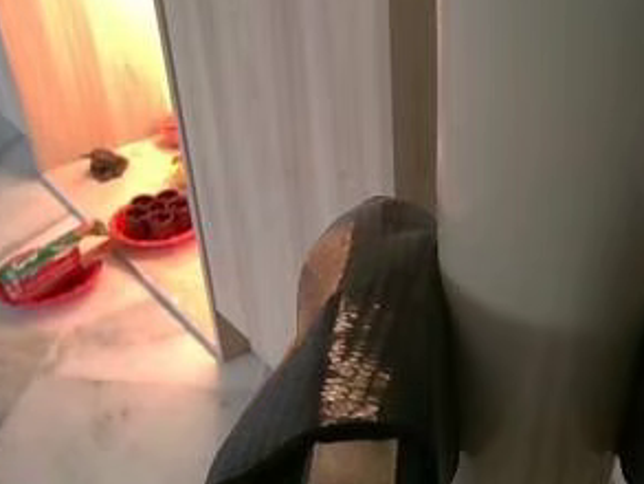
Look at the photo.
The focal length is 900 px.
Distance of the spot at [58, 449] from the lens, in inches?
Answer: The spot at [58, 449] sits about 47.2 in away.
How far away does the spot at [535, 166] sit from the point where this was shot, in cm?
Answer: Estimated at 6.7 cm.
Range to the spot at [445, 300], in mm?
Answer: It's about 82 mm away.
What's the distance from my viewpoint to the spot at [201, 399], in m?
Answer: It's 1.247 m away.
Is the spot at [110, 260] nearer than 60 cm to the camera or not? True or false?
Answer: false
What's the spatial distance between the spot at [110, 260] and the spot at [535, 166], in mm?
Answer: Roughly 1496 mm.
